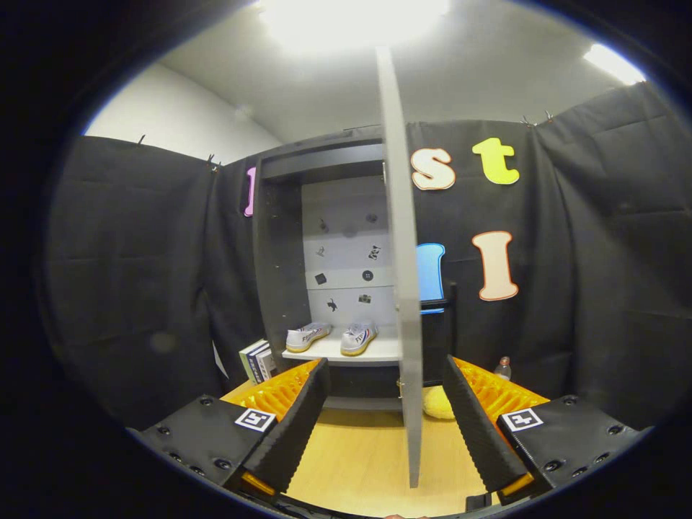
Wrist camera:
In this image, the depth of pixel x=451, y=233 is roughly 0.858m.
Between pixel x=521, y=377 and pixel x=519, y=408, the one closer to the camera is pixel x=519, y=408.
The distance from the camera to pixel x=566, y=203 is 0.626m.
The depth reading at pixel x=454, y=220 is 0.856m.
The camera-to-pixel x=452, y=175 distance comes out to 0.865m.
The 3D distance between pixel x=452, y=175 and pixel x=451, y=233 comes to 0.304m.
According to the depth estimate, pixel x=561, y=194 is 0.645m from the camera.
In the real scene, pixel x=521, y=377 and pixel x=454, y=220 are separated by 0.893m, point to point.
